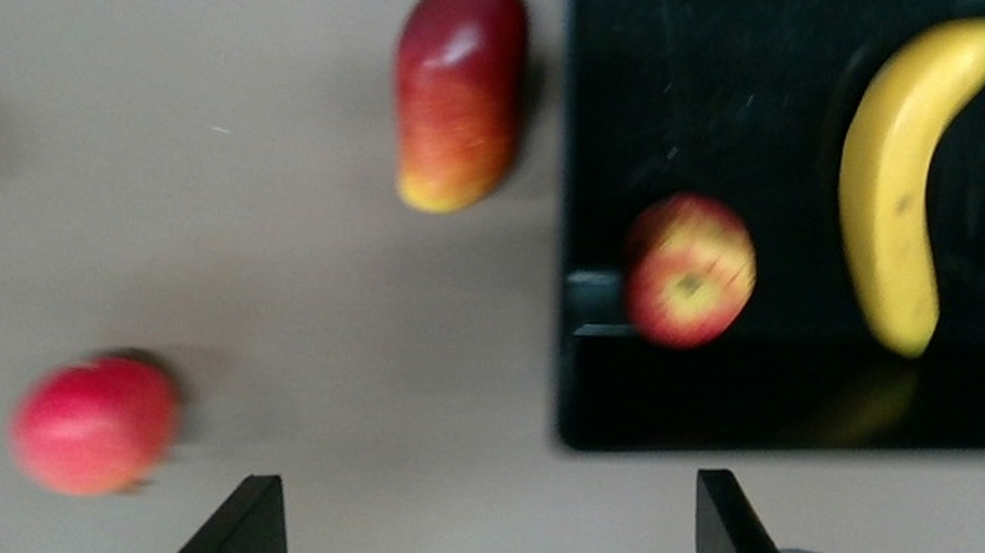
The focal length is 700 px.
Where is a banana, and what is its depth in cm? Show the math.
Location: (897, 199)
Edge pixels: (860, 305), (980, 18)
Apparent span = sqrt((980 - 860)^2 + (305 - 18)^2) = 311 px
True span: about 16.3 cm
Distance from the camera = focal length * true span / apparent span = 700 * 16.3 / 311 = 36.7 cm
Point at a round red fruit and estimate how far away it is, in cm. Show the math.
Location: (94, 422)
Edge pixels: (77, 364), (120, 490)
Apparent span = sqrt((120 - 77)^2 + (490 - 364)^2) = 133 px
True span: about 7.7 cm
Distance from the camera = focal length * true span / apparent span = 700 * 7.7 / 133 = 40.5 cm
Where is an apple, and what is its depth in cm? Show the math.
Location: (690, 272)
Edge pixels: (687, 349), (692, 196)
Apparent span = sqrt((692 - 687)^2 + (349 - 196)^2) = 153 px
True span: about 7.9 cm
Distance from the camera = focal length * true span / apparent span = 700 * 7.9 / 153 = 36.1 cm
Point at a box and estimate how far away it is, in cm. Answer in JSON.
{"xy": [713, 54], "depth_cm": 36.8}
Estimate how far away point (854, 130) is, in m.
0.368
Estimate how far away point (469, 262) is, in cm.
41.2
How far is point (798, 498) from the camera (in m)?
0.486
